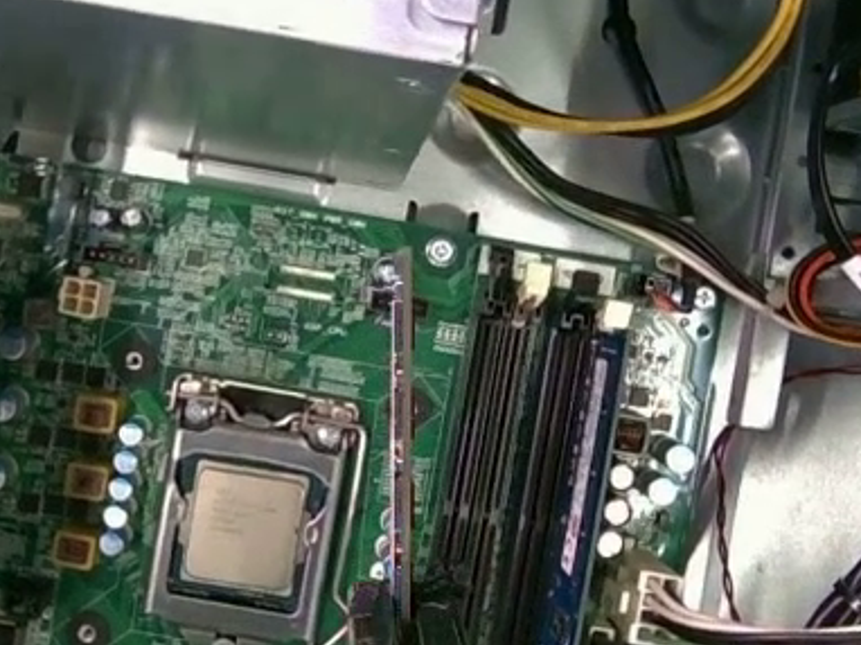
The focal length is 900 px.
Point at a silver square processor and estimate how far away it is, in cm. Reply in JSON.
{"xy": [244, 517], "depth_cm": 23.7}
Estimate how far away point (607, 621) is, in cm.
23.8
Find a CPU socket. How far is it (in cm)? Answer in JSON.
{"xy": [258, 454], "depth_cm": 23.7}
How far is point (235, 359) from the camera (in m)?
0.244
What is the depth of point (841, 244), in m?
0.184
